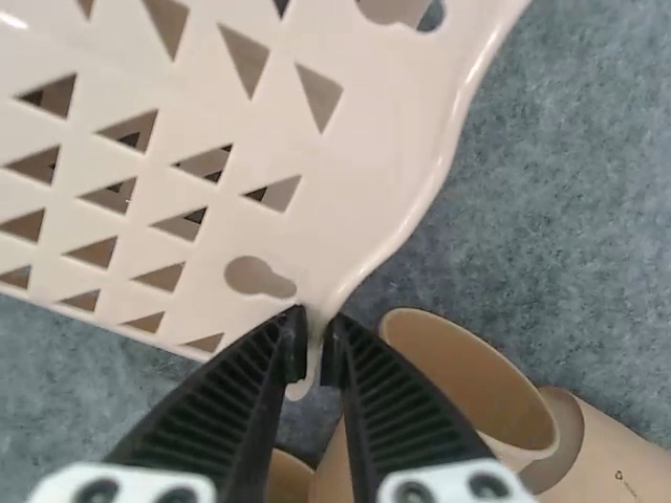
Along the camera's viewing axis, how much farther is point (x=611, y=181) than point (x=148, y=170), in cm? 8.5
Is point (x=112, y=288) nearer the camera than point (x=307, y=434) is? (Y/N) Y
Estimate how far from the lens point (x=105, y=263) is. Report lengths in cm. 13.0
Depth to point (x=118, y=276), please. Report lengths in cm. 13.2
